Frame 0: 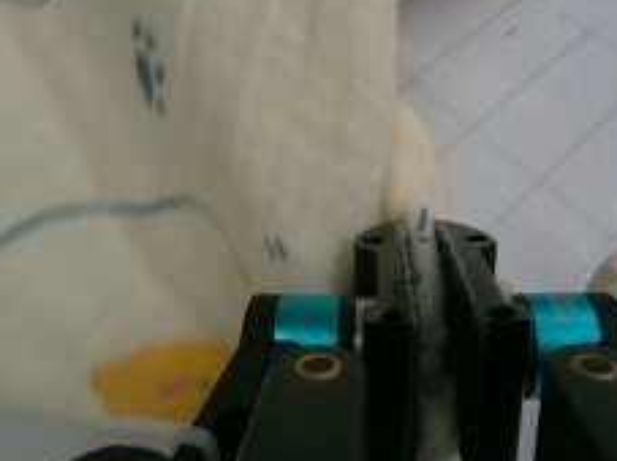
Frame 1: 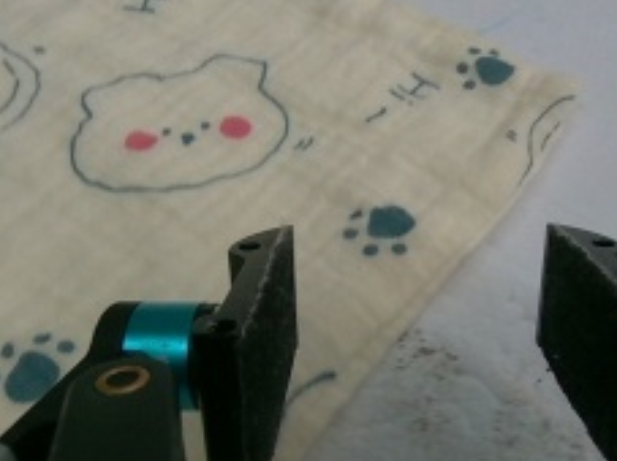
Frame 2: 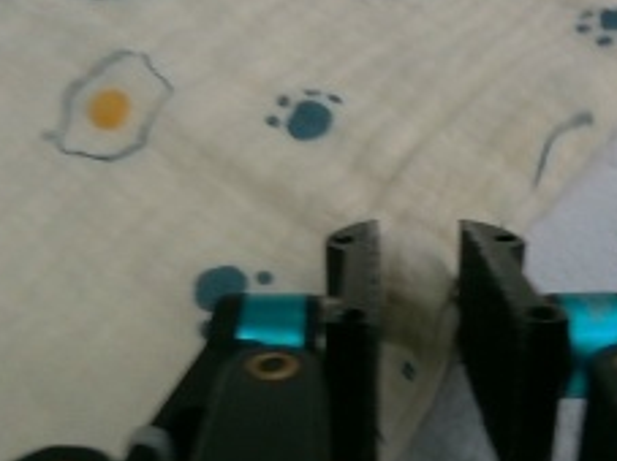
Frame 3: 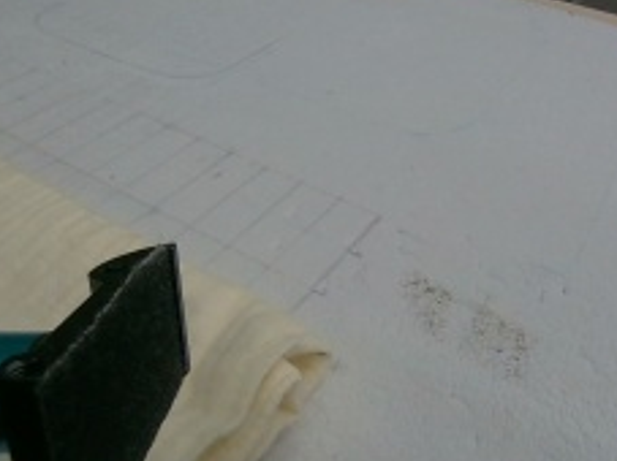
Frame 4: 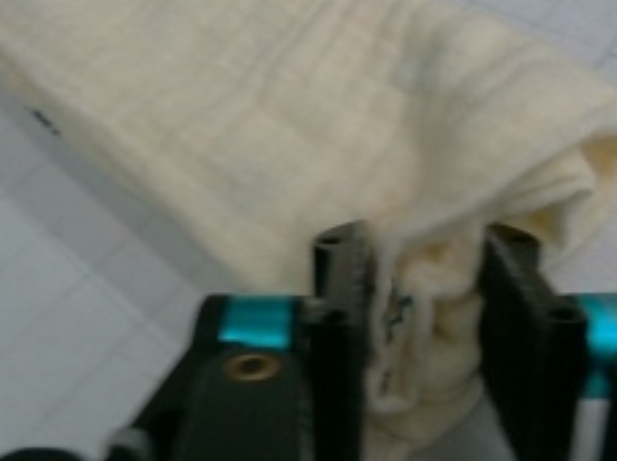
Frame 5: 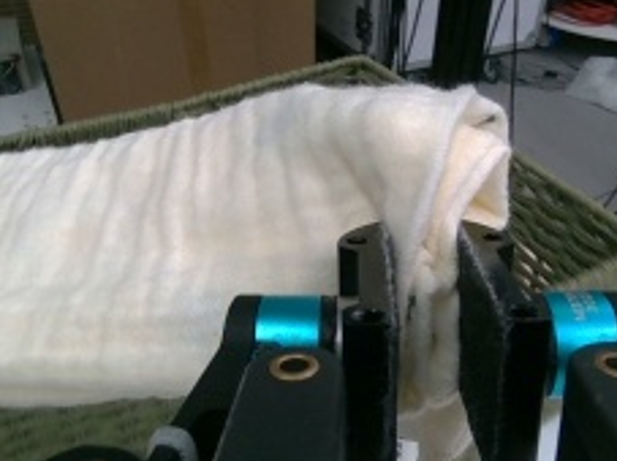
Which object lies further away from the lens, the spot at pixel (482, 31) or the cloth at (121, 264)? the spot at pixel (482, 31)
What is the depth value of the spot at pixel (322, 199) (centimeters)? about 13.5 centimeters
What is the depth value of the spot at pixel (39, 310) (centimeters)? about 14.1 centimeters
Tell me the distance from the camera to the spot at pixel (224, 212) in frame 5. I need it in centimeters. about 15.1 centimeters
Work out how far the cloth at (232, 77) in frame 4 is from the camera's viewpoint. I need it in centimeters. about 12.6 centimeters
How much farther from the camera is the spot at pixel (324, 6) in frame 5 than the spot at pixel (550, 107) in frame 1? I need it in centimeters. 211.0 centimeters
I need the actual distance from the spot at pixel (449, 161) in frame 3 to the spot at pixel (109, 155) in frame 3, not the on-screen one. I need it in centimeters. about 15.2 centimeters
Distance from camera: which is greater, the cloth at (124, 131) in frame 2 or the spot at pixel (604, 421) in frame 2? the cloth at (124, 131) in frame 2
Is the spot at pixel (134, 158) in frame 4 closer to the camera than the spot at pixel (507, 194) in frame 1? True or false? true
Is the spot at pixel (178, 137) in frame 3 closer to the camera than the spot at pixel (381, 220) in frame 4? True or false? false
